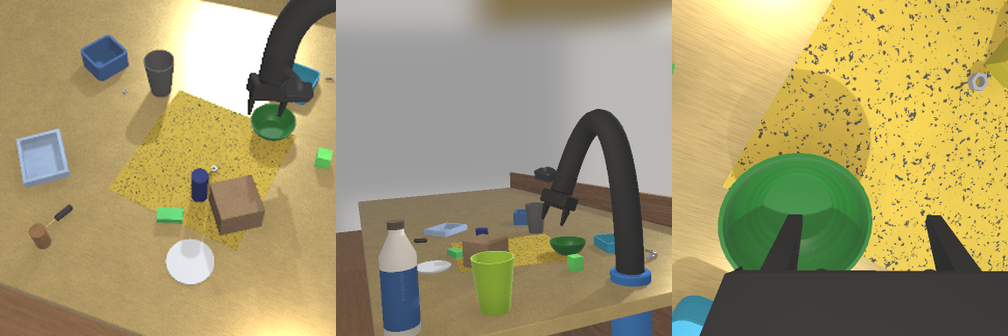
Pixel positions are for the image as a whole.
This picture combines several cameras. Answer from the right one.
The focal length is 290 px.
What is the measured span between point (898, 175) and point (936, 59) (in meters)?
0.10

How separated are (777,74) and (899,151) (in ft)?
0.36

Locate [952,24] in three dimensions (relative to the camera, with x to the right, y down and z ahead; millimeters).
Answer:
(85, -109, 216)

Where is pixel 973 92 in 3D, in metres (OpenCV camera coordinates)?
(0.109, -0.062, 0.231)

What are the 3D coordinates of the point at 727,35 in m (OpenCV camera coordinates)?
(-0.075, -0.089, 0.196)

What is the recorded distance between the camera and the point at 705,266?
233mm

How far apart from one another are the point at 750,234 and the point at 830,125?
0.331ft

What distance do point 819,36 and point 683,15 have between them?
88mm

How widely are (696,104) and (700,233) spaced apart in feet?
0.32

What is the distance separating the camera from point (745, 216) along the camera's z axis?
21.2 centimetres

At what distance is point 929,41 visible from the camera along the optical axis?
216 millimetres

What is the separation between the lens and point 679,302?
9.22 inches

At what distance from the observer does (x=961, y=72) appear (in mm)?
226

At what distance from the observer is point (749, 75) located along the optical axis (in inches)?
8.02

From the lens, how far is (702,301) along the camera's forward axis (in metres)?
0.23

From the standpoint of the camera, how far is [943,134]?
0.24 meters

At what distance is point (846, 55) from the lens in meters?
0.21
